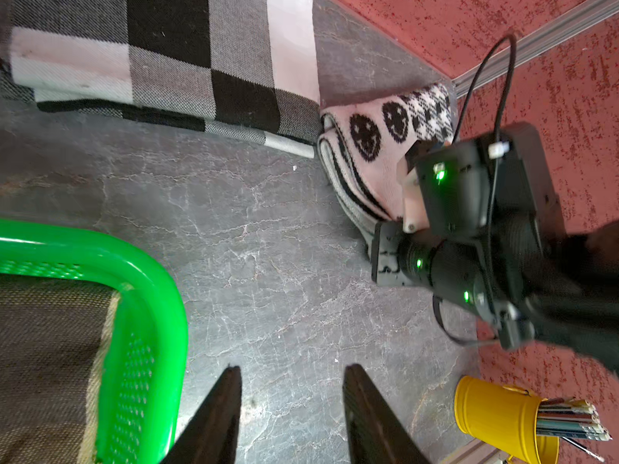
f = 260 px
Per the wrist feed, pointing the jaws at the shallow bright green basket seen at x=26, y=245 needs a move up.
To be in line with the shallow bright green basket seen at x=26, y=245, the fingertips should slide 5.5 inches left.
Measured along the approach axis, the fingertips are short of the shallow bright green basket seen at x=26, y=245 by 2.2 inches.
